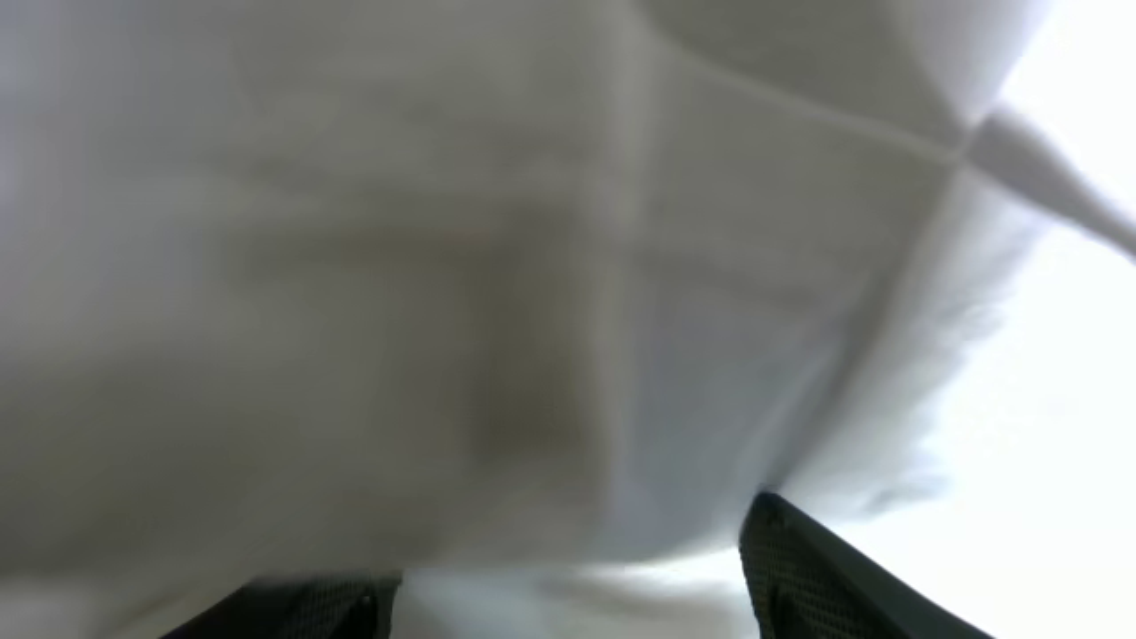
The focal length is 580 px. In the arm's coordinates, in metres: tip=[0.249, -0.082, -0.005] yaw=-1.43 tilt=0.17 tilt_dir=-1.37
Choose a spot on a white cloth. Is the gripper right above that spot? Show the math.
White cloth: pixel (480, 268)
Where the gripper would land: (558, 485)
Offset right in the picture ≈ -0.011 m
Offset up in the picture ≈ 0.041 m
Picture right, in the arm's axes = (cos(yaw), sin(yaw)) = (cos(-1.43), sin(-1.43)) = (0.140, -0.990)
Picture up, in the arm's axes = (-sin(yaw), cos(yaw)) = (0.990, 0.140)
Move = offset right · picture right + offset up · picture up = -0.011 · (0.140, -0.990) + 0.041 · (0.990, 0.140) = (0.039, 0.017) m
Target = tip + move = (0.249, -0.082) + (0.039, 0.017) = (0.288, -0.065) m
Length of the move = √(0.039² + 0.017²) = 0.043 m
Lined up (within 0.02 m)? 0.043 ≥ 0.02, so no
